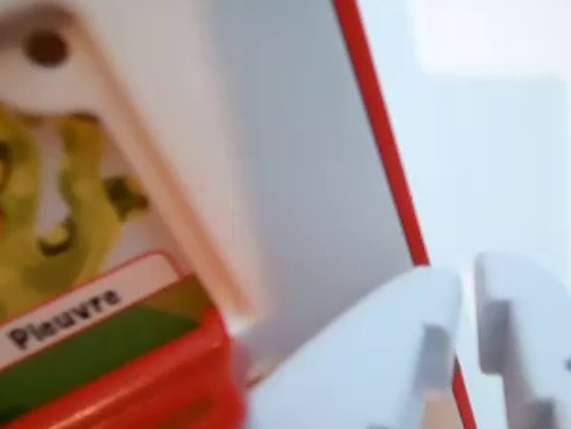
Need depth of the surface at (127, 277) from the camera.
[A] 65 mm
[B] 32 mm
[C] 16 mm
[A]
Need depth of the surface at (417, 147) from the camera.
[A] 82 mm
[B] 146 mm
[B]
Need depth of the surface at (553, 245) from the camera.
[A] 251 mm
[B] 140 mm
[B]
